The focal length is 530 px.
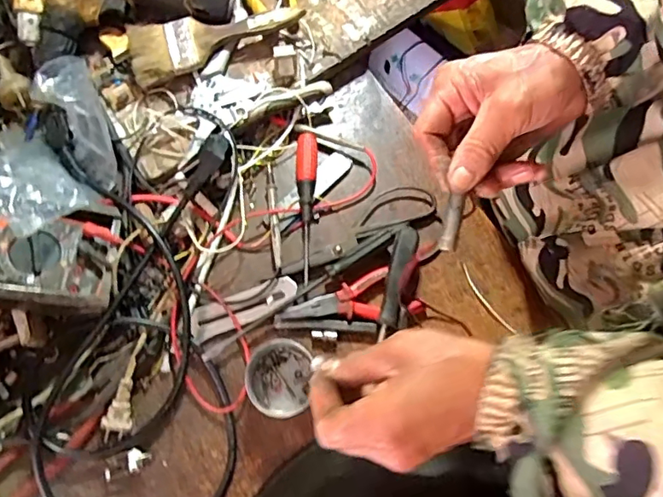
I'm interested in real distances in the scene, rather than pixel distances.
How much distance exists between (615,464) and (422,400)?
10.2cm

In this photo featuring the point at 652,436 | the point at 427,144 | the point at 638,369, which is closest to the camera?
the point at 652,436

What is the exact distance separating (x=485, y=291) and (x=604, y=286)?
0.166 meters

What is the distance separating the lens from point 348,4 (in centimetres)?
61.9

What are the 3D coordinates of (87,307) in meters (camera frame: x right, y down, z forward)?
(-0.229, 0.054, 0.496)

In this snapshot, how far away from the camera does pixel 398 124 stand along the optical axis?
2.031 ft

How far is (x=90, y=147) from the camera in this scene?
0.557 meters

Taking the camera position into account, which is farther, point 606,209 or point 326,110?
point 326,110

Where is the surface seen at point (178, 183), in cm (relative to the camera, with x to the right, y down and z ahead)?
(-16.6, -7.1, 56.9)

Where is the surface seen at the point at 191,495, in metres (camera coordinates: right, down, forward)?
(-0.130, 0.226, 0.506)

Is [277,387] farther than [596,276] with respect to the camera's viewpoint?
Yes

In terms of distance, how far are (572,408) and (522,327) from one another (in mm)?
268

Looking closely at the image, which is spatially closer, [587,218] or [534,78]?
[534,78]

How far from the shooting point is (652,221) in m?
0.359

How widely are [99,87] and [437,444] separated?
507mm

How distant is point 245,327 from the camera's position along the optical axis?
0.534m

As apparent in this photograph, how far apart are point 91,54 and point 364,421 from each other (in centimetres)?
52.0

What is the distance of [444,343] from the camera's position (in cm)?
34.7

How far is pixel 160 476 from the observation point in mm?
510

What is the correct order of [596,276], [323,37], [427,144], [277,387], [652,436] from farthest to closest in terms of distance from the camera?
1. [323,37]
2. [277,387]
3. [596,276]
4. [427,144]
5. [652,436]

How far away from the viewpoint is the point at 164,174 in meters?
0.563

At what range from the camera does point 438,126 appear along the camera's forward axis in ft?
1.207

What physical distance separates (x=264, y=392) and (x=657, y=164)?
37.9 centimetres
